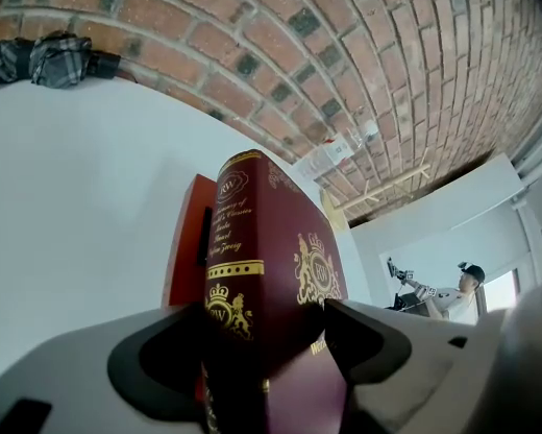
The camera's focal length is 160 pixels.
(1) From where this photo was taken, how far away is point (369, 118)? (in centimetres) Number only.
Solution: 34.5
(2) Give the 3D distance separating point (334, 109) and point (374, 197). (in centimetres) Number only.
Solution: 71.4
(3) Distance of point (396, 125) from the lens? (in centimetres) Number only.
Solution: 37.1
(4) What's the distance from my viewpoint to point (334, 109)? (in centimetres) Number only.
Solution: 31.7
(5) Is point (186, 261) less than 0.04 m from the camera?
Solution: Nope.
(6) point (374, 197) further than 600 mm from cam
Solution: Yep.
